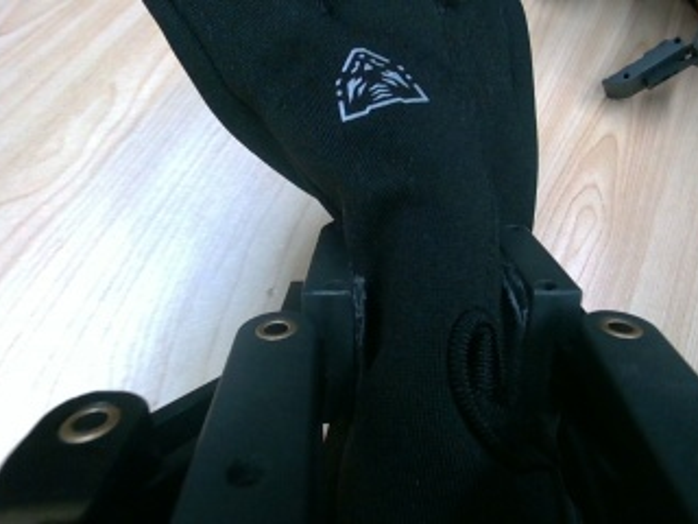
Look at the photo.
Depth to the glove @ (404, 132), please. In mm, please. Leave out the unit.
92
What distance separates pixel (55, 121) from the white triangle logo @ (380, 84) (mm)? Leave out the unit.
198
At what distance from the camera does pixel (467, 442) appear (mm)? Leave out the unit.
74
Tell which is farther away: pixel (389, 276) or pixel (35, 354).
pixel (35, 354)
Could you estimate how far the white triangle logo @ (380, 84) is from the camera (mm)? Leave out the unit.
95
In this image, which is closer: pixel (428, 335) or pixel (55, 121)?
pixel (428, 335)
Estimate how far from the lens pixel (125, 46) is. In mm, please. Leave out the unit.
249
Depth estimate for pixel (513, 411), please. In mm, please. Leave out the unit.
80
